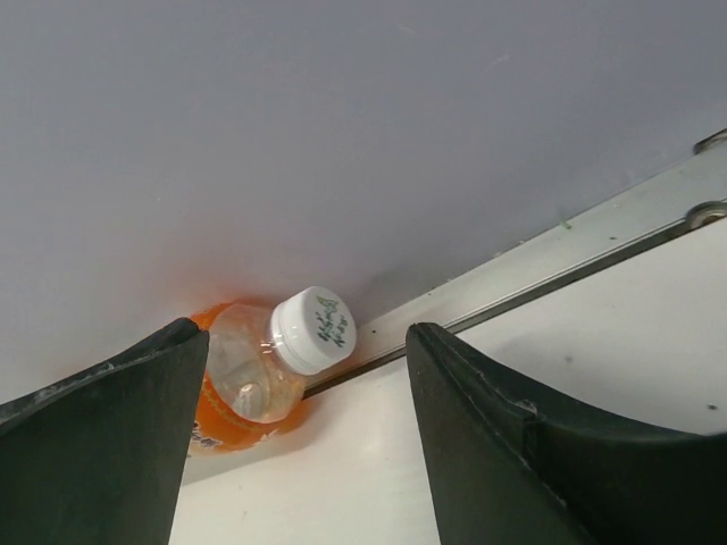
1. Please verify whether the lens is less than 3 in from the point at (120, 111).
nope
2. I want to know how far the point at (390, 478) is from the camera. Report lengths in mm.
approx. 175 mm
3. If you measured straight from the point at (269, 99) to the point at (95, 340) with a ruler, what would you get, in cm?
approx. 17.7 cm
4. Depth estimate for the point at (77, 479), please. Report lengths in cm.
approx. 6.6 cm
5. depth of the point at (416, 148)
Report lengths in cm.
approx. 16.2 cm
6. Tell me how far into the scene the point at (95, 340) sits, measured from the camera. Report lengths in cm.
approx. 24.7 cm
